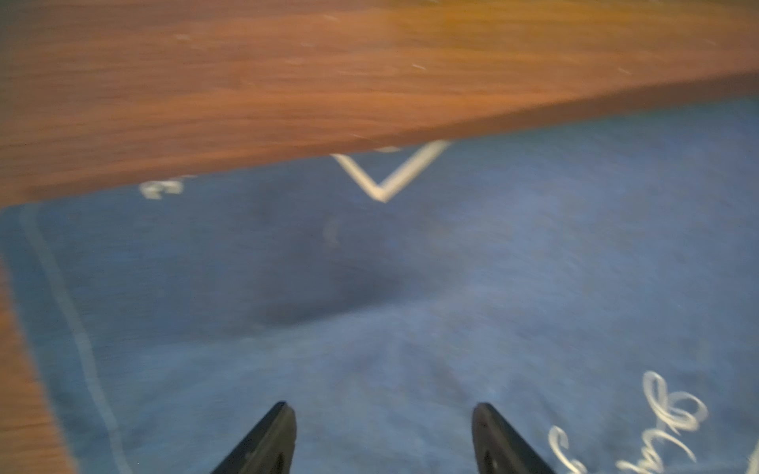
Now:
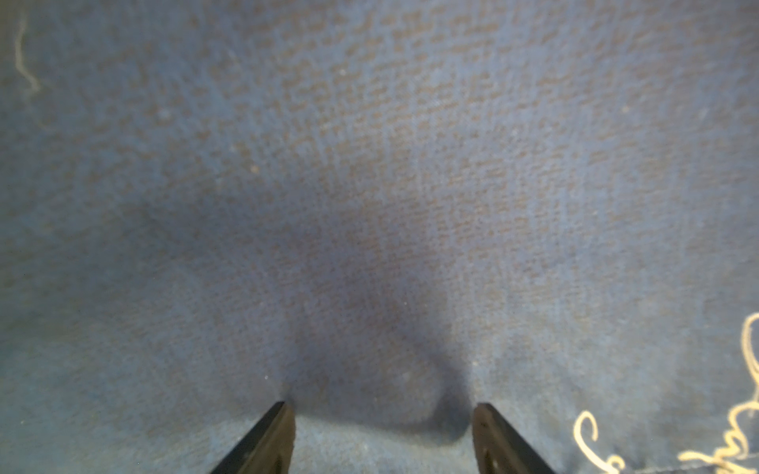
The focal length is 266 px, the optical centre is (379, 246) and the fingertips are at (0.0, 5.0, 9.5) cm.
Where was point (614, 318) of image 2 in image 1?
[571, 368]
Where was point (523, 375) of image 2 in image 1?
[520, 399]
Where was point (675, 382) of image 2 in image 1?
[611, 413]
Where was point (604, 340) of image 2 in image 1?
[567, 381]
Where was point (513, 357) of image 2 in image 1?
[513, 387]
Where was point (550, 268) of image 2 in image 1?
[534, 335]
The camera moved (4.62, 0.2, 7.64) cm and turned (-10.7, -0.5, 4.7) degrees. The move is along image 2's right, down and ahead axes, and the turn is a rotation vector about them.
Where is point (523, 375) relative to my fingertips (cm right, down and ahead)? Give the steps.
Match in image 1: (520, 399)
Lens distortion: small, but non-square pixels can throw off triangulation
Depth ≈ 9.8 cm
Right of the camera ≈ 5.3 cm
Down from the camera ≈ 4.4 cm
Offset = (right, down, depth) - fingertips = (5.3, 4.4, 9.8) - (0.0, 5.0, 9.5) = (5.3, -0.6, 0.3) cm
Is that point where the fingertips would close? no
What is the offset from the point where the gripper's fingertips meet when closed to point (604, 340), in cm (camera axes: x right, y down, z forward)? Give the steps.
Match in image 1: (567, 381)
Lens distortion: small, but non-square pixels can throw off triangulation
Depth ≈ 9.4 cm
Right of the camera ≈ 8.0 cm
Down from the camera ≈ 3.1 cm
Offset = (right, down, depth) - fingertips = (8.0, 3.1, 9.4) - (0.0, 5.0, 9.5) = (8.0, -1.9, -0.1) cm
Is that point where the fingertips would close? no
